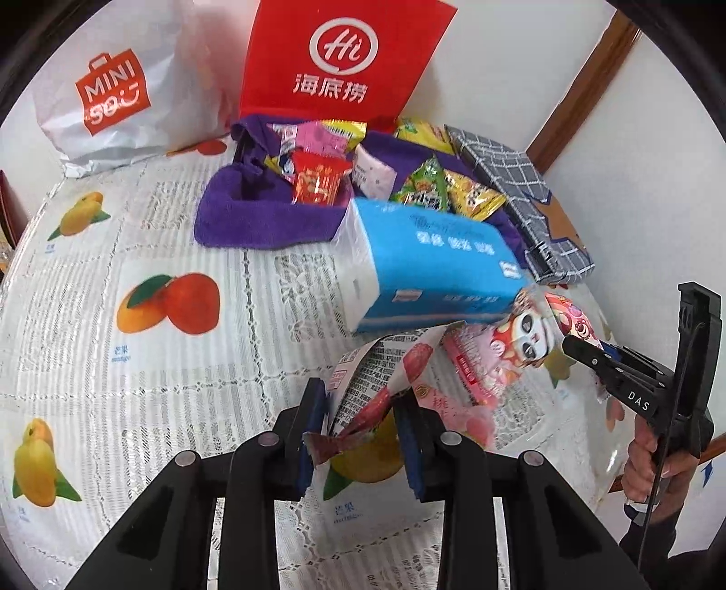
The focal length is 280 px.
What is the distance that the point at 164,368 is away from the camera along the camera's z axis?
0.142 m

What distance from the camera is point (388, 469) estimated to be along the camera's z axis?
0.494ft

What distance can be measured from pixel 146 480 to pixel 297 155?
0.884ft

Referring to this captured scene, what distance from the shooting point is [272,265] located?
0.208m

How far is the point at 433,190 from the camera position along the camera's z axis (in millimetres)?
273

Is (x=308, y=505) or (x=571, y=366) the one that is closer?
(x=308, y=505)

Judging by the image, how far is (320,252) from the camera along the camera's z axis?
0.229 m

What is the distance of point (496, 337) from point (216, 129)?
1.316 ft

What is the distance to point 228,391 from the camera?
151mm

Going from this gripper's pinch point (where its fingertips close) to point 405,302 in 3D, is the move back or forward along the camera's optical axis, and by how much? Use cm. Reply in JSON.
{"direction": "forward", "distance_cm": 3.9}

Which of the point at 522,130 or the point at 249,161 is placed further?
the point at 522,130

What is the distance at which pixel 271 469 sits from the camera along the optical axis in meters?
0.065

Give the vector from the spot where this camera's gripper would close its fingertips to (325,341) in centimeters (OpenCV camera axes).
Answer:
(-2.2, -1.7, 5.9)

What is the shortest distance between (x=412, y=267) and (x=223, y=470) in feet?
0.482

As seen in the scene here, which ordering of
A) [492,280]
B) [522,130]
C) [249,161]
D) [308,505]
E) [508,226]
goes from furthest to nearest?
[522,130] > [508,226] > [249,161] > [492,280] > [308,505]

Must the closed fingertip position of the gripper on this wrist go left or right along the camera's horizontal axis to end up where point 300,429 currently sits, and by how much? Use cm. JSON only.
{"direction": "left", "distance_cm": 1.7}

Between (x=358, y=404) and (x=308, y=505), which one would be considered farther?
(x=308, y=505)

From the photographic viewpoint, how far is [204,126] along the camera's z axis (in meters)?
0.254

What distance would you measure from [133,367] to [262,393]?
3.56 inches

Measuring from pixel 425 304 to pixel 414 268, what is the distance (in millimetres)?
25

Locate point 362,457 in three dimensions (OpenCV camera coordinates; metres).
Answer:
(0.002, 0.085, 0.151)

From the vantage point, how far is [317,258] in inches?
8.86

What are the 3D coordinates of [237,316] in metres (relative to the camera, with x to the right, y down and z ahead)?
(-0.082, 0.000, 0.178)

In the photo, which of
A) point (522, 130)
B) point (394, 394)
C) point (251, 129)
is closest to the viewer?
point (394, 394)

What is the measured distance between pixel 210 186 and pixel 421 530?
0.294 metres

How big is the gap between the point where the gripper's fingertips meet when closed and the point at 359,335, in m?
0.073

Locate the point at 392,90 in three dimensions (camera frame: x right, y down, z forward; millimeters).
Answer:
(46, -304, 284)
